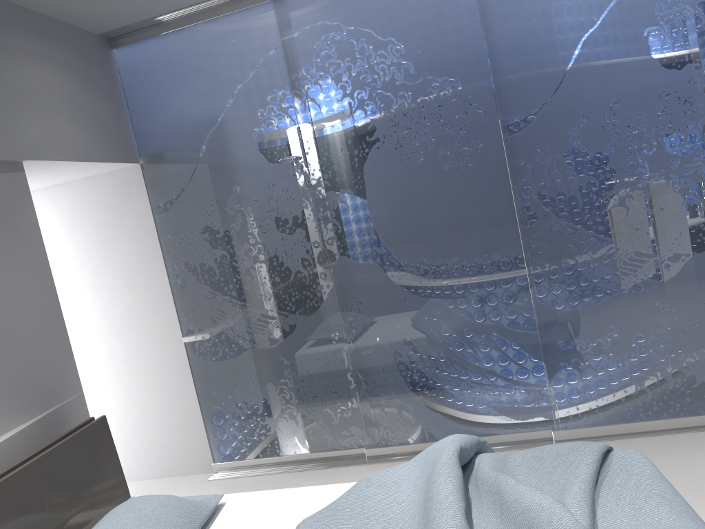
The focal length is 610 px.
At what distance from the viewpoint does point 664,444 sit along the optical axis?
3.07 meters

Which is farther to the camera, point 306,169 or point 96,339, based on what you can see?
point 96,339

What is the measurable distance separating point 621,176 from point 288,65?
1844 millimetres

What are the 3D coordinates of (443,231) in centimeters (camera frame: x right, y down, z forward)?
(49, -18, 331)

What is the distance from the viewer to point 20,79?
2825 mm

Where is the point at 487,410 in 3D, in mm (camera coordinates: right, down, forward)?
(755, 816, 3407)

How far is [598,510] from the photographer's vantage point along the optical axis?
1.85 meters

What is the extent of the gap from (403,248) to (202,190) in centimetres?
125

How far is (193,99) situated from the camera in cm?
354

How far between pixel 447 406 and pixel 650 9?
227 centimetres

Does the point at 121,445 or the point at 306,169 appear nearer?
the point at 306,169

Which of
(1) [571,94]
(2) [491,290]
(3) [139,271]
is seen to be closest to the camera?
(1) [571,94]

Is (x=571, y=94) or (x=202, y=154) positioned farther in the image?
(x=202, y=154)

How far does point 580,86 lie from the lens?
3032mm

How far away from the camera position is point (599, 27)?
2974mm

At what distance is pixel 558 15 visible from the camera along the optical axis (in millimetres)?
3005

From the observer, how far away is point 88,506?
247 cm

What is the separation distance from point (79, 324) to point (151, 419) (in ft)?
2.54

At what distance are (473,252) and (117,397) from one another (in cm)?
248

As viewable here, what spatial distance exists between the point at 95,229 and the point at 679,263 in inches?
132

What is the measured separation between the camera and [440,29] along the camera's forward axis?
3.16m

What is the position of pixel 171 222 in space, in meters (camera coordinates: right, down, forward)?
(-1.09, -0.26, 3.69)

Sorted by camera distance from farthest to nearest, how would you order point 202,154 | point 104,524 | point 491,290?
point 202,154 → point 491,290 → point 104,524
